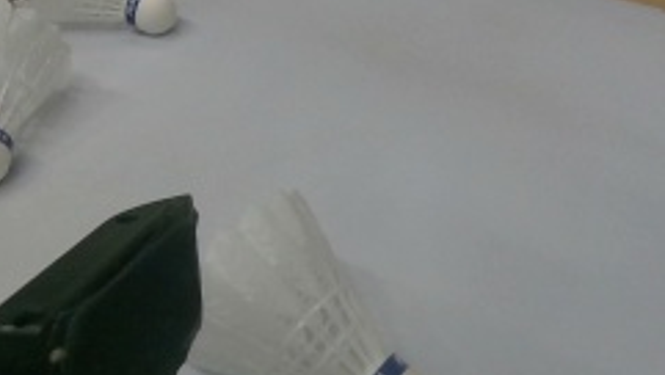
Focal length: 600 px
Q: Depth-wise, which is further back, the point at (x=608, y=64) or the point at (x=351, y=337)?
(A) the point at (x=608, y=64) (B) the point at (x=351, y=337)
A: (A)
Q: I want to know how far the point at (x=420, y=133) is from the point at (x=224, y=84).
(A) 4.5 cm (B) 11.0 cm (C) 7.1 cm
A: (B)
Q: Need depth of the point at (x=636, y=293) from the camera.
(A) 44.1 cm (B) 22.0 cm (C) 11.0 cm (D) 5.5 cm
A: (B)
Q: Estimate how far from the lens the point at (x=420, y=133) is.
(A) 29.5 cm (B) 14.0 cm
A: (A)
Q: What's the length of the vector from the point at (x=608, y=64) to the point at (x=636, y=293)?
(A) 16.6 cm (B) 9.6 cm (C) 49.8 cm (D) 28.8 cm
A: (A)
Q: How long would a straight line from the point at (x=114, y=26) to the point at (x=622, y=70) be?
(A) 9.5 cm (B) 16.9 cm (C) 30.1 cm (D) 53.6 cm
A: (C)
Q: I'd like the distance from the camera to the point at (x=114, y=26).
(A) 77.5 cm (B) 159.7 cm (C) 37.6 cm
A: (C)
